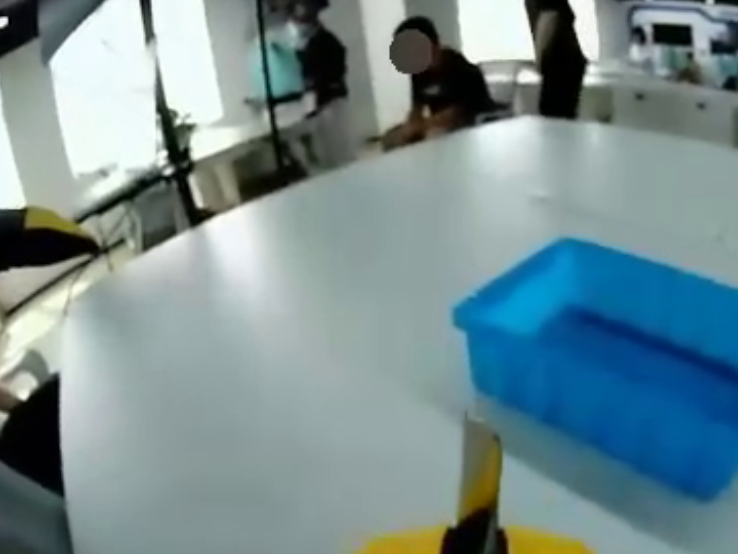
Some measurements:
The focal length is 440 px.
Q: Distance of the point located at <632, 345> from the lens in centimeters?
A: 24.4
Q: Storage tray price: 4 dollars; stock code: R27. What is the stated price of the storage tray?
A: 4 dollars
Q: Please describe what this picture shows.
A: The picture shows a bright room, seen from a gripper's camera, with a large pale table in the foreground and several people in dark clothing in the background.
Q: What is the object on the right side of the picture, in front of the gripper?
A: It is an open blue plastic bin.
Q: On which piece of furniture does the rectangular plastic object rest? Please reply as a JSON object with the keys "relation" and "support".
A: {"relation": "on", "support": "white table"}
